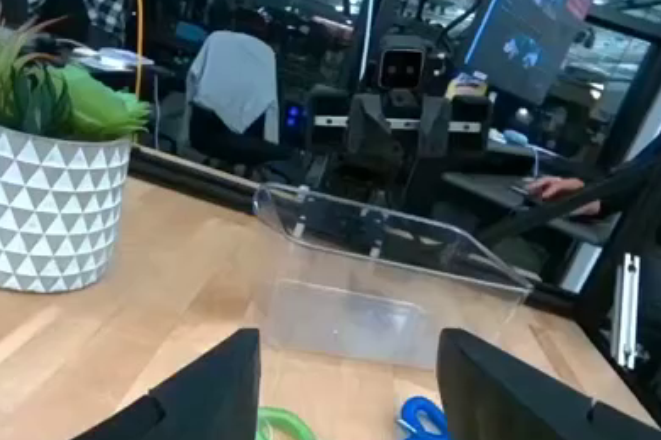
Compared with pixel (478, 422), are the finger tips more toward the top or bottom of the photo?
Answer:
Top.
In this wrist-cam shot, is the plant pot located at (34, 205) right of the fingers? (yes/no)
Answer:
No.
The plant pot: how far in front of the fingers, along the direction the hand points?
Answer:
292 mm.
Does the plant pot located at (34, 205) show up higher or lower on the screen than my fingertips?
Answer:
Higher.
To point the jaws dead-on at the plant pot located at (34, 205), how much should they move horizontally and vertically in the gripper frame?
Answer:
Left by 198 mm, down by 48 mm.
